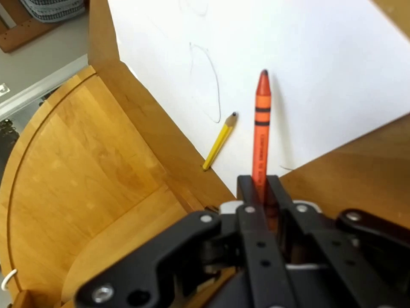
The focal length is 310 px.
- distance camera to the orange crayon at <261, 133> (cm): 14.9
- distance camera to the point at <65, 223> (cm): 62.9
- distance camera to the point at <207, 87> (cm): 22.9
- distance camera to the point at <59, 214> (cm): 62.3
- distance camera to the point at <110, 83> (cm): 57.1
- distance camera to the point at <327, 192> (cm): 18.5
